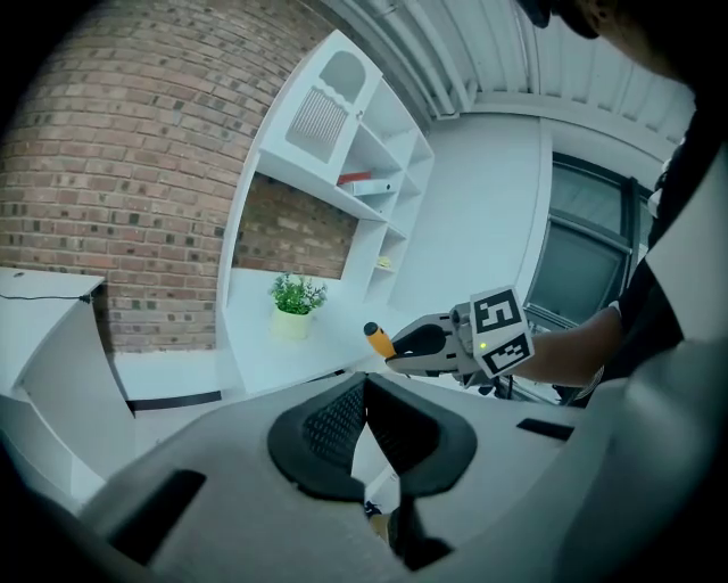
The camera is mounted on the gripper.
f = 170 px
Question: For the orange handle @ <375, 338> and point <403, 289>, which is farther from the camera?
Answer: Point <403, 289>.

Question: Need to know the nearer one: point <279, 190> or point <239, 331>.
Answer: Point <239, 331>.

Question: At what distance from the camera does point <315, 335> appear? (in centimetres) Round it.
Answer: Approximately 54 centimeters.

Question: Tell me: point <452, 144> or point <264, 222>, which is nearer the camera?
Answer: Point <264, 222>.

Question: Point <441, 255> is less than 200 centimeters from camera, true?
Answer: Yes.

Question: Report the point-to-point distance between the orange handle @ <375, 338> and point <441, 255>. (in centimetres) Round it.
Answer: Approximately 123 centimeters.

Question: For the log: distance between point <315, 335> and point <239, 331>? (in centimetres) Round it.
Answer: Approximately 23 centimeters.

